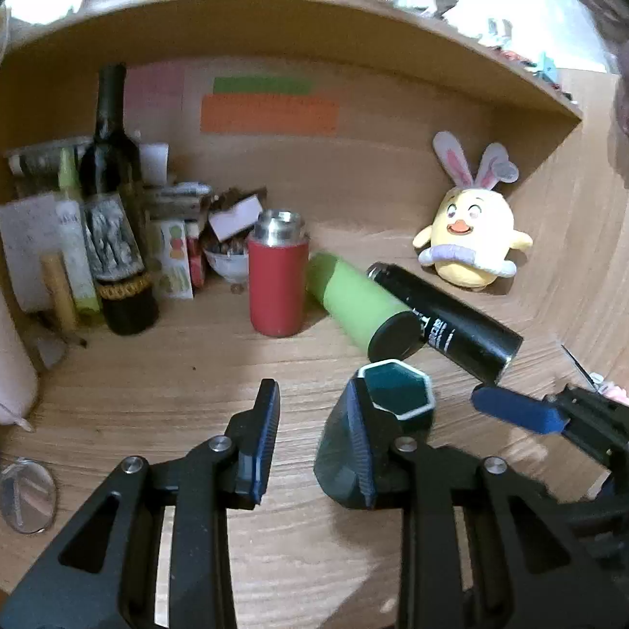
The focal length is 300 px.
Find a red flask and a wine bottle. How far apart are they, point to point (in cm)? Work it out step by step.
Red flask: pixel (277, 241), depth ~ 26.8 cm
Wine bottle: pixel (110, 169), depth ~ 20.4 cm
Difference across the image ~ 17.1 cm
Depth difference = 26.8 - 20.4 = 6.4 cm
Total distance = sqrt(difference across the image**2 + depth difference**2) = sqrt(17.1**2 + 6.4**2) = 18.3 cm
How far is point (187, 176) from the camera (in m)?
0.39
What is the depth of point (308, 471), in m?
0.20
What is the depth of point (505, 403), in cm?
13.4
